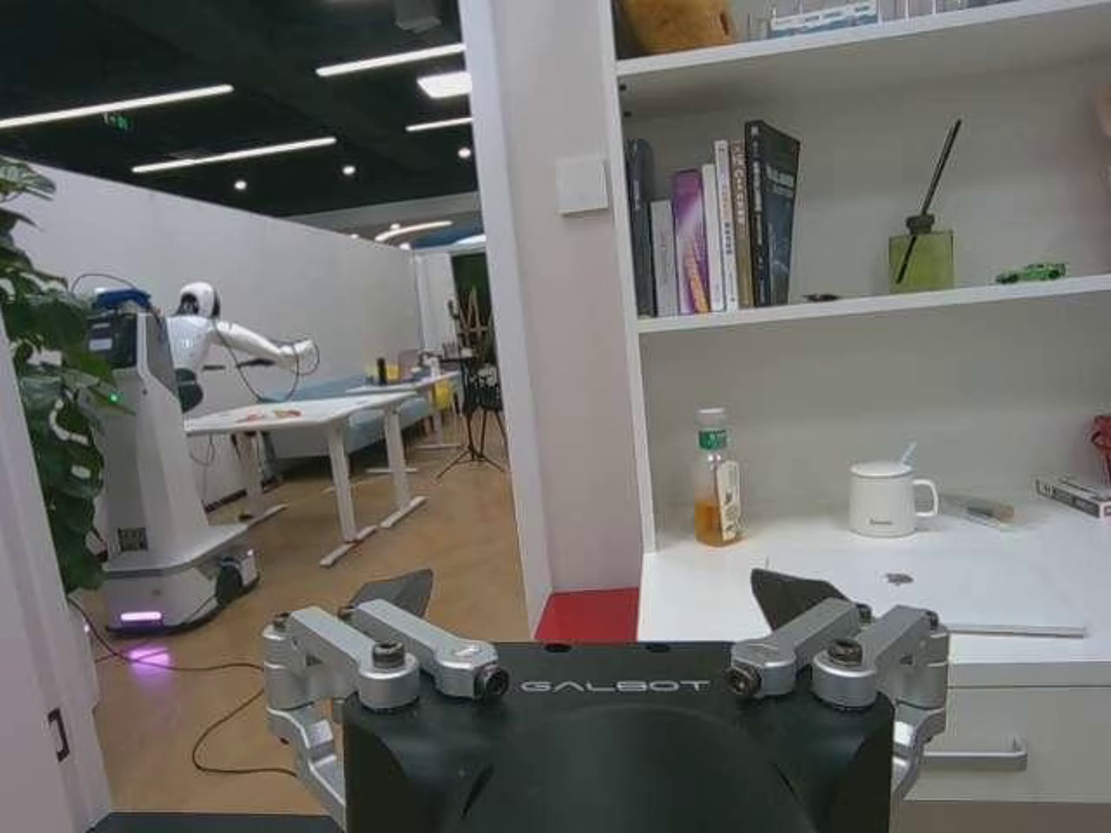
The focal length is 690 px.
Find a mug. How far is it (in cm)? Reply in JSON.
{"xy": [891, 497], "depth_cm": 94.2}
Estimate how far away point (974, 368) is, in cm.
110.1
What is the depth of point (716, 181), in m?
0.944
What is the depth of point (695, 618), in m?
0.783
